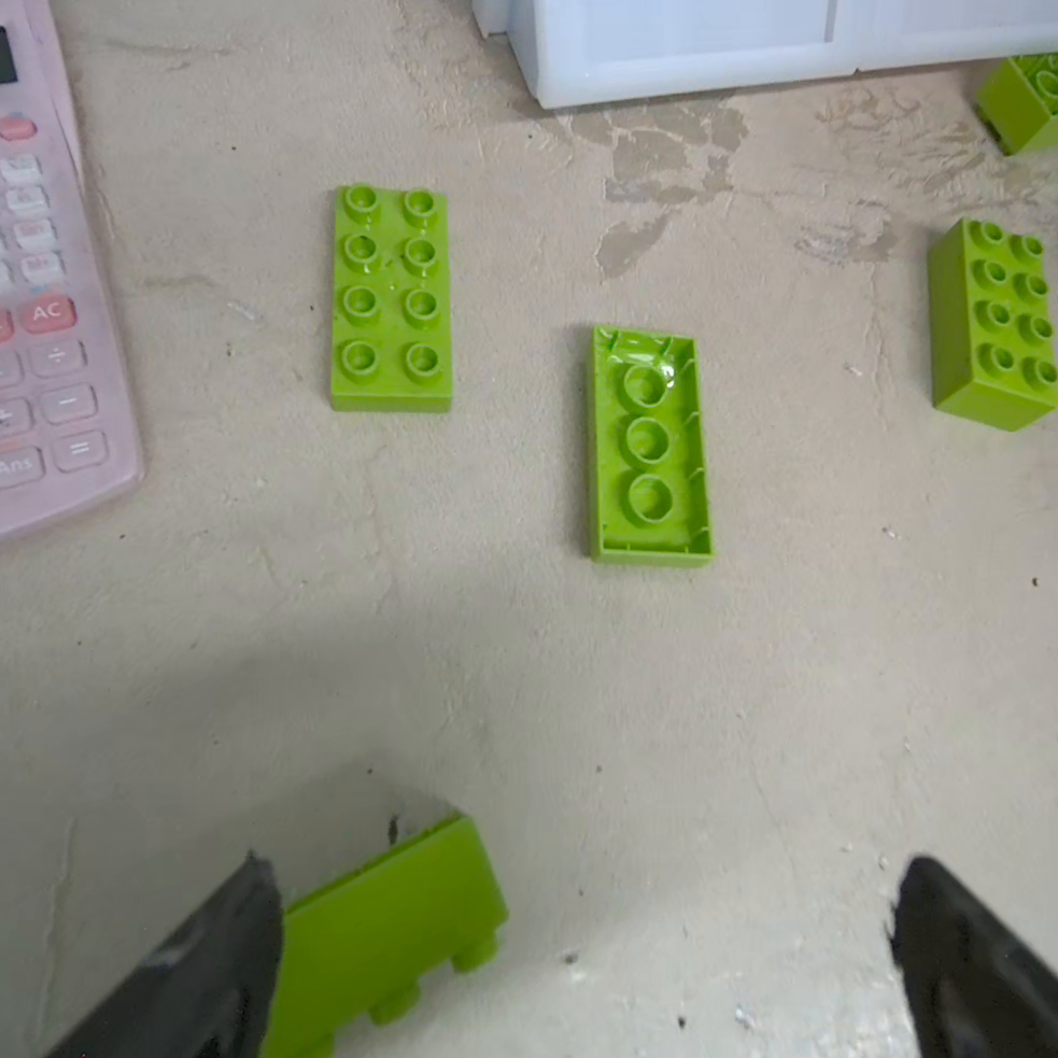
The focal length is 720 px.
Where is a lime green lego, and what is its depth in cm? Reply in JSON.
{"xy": [384, 933], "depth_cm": 13.0}
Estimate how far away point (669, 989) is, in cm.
16.6
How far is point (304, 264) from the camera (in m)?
0.21
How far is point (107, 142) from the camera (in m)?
0.21
